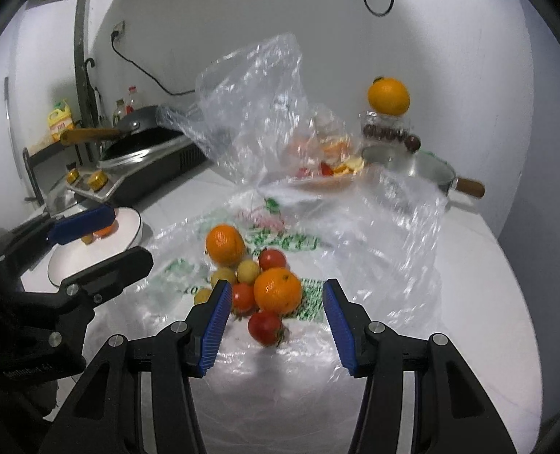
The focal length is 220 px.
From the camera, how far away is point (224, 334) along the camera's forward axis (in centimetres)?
17.1

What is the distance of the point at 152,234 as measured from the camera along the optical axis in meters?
0.295

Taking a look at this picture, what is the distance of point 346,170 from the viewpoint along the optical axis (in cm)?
37.0

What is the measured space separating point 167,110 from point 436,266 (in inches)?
23.45

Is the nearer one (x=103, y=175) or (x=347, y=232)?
(x=347, y=232)

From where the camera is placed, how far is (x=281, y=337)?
0.526ft

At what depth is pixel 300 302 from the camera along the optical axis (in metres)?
0.179

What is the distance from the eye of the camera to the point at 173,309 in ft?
0.620

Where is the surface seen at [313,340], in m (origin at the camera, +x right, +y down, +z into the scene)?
(0.027, 0.092, 0.164)

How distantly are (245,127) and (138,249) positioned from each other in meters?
0.300

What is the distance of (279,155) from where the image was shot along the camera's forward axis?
0.342 m

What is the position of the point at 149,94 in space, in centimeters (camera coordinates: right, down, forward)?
(-51.0, -52.1, 65.3)

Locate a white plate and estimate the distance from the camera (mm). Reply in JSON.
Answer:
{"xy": [95, 252], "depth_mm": 252}

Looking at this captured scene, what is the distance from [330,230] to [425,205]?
0.373ft

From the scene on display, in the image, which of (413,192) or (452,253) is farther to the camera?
(452,253)

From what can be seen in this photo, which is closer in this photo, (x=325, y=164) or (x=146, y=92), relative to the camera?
(x=325, y=164)

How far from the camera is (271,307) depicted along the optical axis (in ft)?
0.556

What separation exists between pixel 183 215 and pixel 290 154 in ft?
0.646
